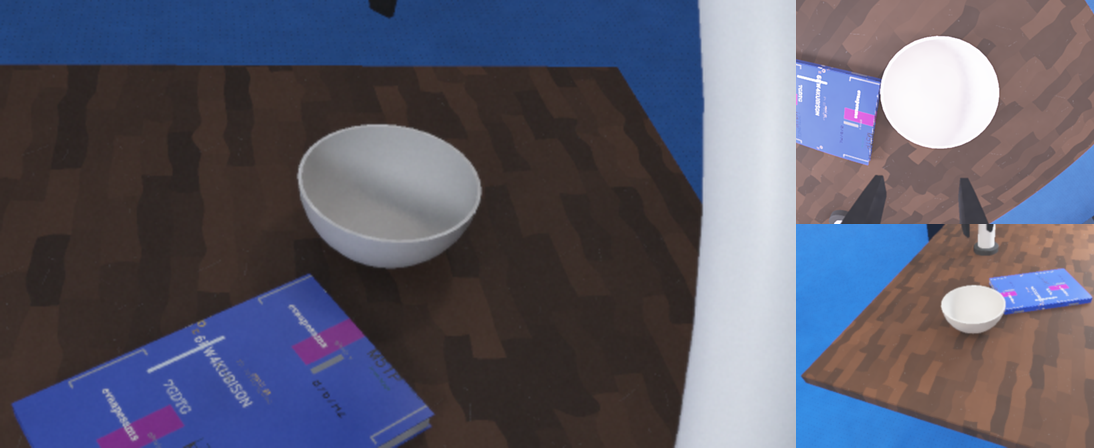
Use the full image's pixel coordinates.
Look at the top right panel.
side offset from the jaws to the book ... Left 19 cm
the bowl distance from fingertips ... 22 cm
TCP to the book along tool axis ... 21 cm
